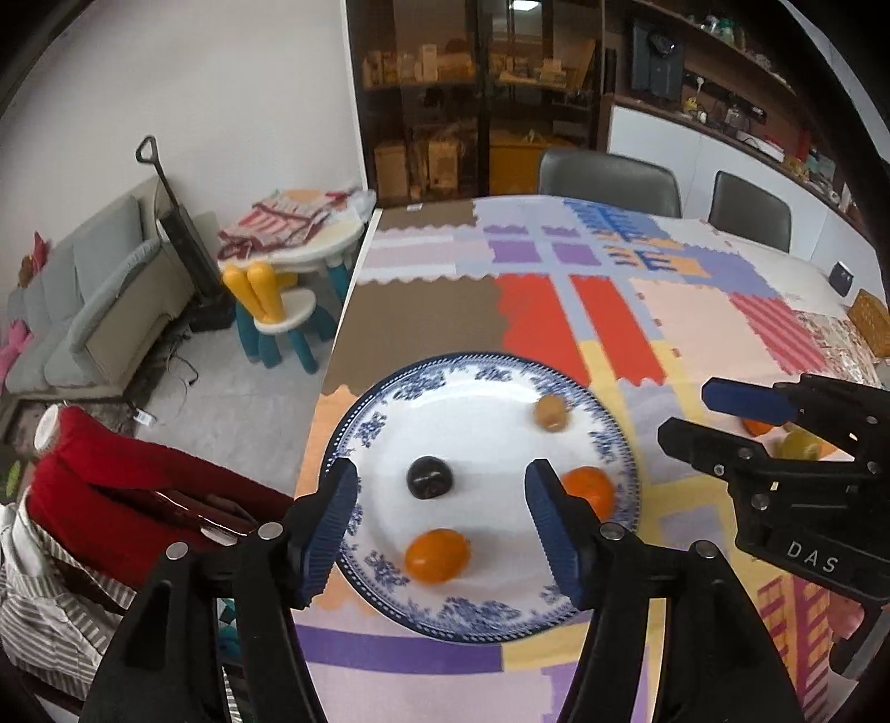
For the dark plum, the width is 3.0 centimeters.
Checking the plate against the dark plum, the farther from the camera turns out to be the plate.
